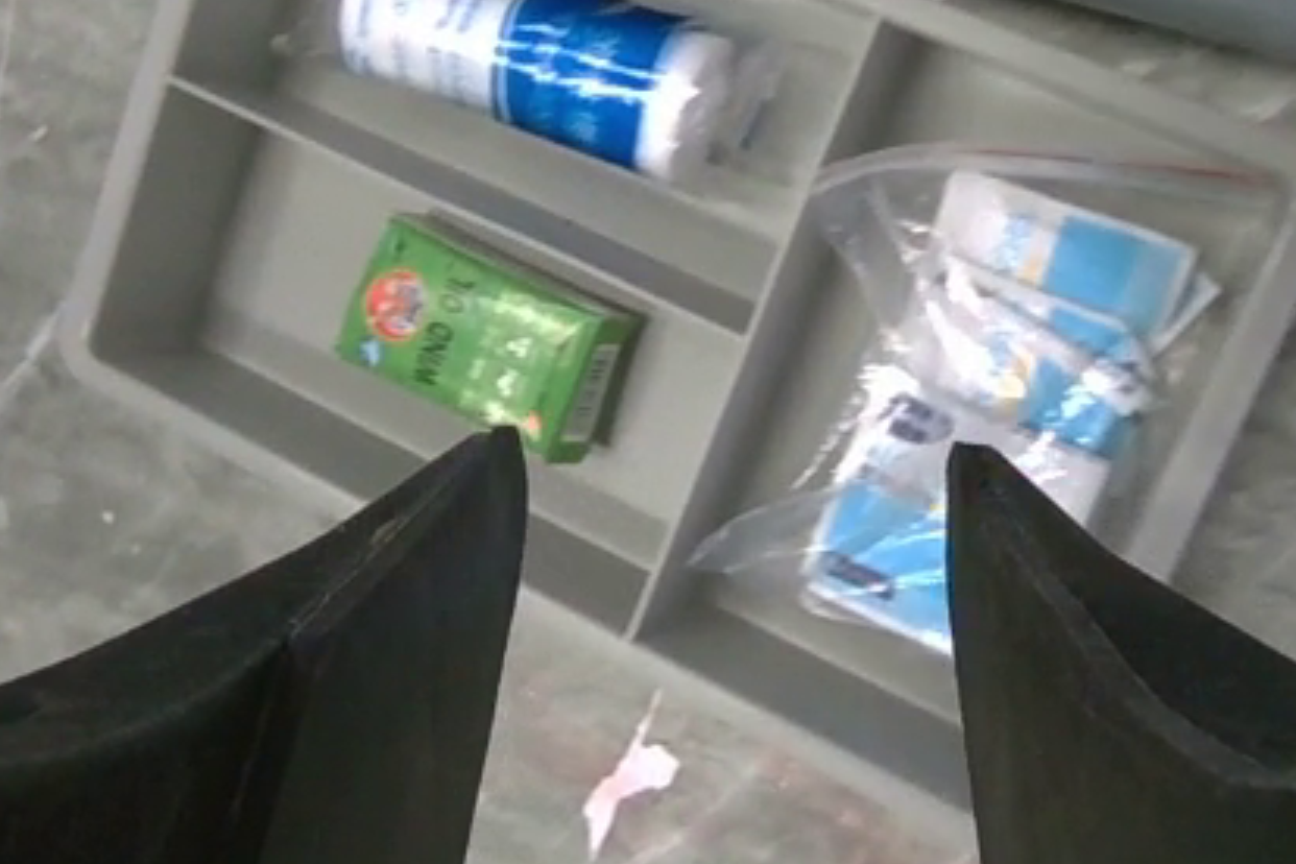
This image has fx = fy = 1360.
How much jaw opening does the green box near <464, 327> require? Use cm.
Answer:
The green box near <464, 327>: about 3.4 cm.
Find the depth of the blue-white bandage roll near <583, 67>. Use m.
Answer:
Roughly 0.267 m.
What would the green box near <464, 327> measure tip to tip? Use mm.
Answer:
It's 61 mm long.
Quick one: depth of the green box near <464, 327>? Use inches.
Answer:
11.4 in.
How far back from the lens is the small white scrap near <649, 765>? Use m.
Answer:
0.310 m or so.
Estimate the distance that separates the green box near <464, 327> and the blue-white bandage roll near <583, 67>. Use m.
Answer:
Close to 0.063 m.
